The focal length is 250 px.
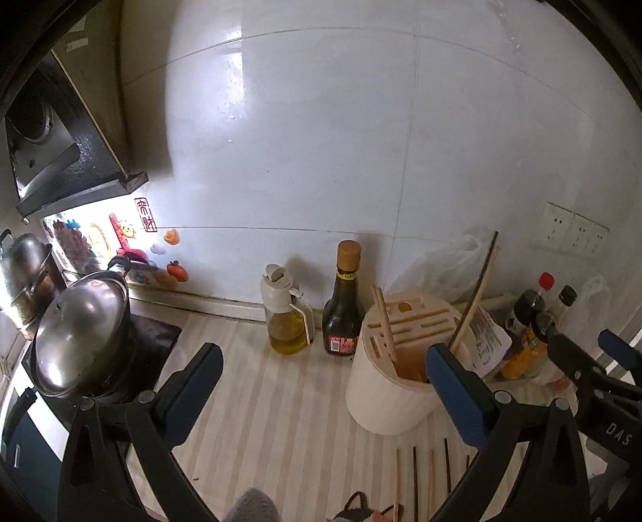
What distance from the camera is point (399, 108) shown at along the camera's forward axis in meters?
0.231

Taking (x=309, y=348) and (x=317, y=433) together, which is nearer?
(x=317, y=433)

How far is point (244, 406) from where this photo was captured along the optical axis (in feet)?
1.200

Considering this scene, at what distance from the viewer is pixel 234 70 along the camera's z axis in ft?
0.694

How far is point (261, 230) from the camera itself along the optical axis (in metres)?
0.373

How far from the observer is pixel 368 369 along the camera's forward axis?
24.6 centimetres

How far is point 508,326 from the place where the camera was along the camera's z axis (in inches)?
14.38

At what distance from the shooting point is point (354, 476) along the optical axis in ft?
0.909

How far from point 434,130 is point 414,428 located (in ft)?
1.449

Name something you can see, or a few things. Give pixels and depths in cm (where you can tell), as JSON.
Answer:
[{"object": "dark sauce bottle", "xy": [343, 309], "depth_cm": 37.3}, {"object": "oil dispenser", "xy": [287, 317], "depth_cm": 38.7}, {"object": "cream round utensil holder", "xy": [384, 397], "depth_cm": 24.4}, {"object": "lidded wok", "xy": [80, 329]}]

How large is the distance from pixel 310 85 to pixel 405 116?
0.384ft

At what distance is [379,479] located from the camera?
0.270 metres

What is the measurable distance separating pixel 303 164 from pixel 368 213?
0.111 meters

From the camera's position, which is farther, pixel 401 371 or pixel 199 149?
pixel 199 149

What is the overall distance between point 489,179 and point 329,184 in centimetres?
22.4

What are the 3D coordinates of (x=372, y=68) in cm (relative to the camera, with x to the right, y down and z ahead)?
(5.4, -23.1, 20.2)

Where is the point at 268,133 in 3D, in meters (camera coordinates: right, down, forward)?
(-0.071, -0.178, 0.270)

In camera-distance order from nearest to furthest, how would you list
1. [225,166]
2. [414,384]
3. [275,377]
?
[414,384], [225,166], [275,377]
